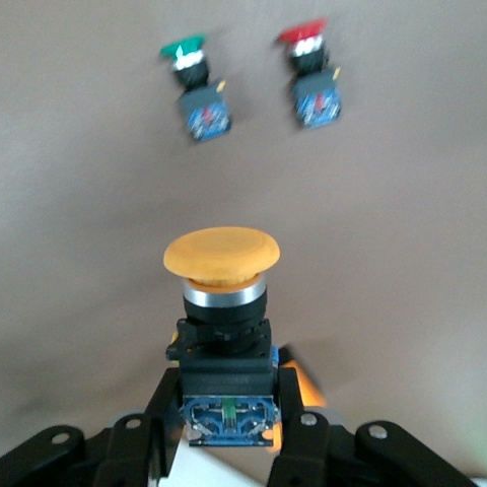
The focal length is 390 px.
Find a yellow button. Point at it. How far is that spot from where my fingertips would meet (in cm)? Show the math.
Where the fingertips would meet: pixel (230, 388), depth ≈ 16.4 cm
Yellow button: pixel (223, 256), depth ≈ 12.8 cm
Ahead = object depth - fingertip depth = 12.8 - 16.4 = -3.6 cm
Right of the fingertips ≈ 0.0 cm
Down from the fingertips ≈ -5.6 cm
Total distance = sqrt(ahead^2 + right^2 + down^2) = sqrt((-3.6)^2 + 0.0^2 + (-5.6)^2) = 6.7 cm
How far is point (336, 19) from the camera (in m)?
0.323
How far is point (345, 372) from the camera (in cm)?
48.9
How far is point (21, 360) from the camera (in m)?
0.465
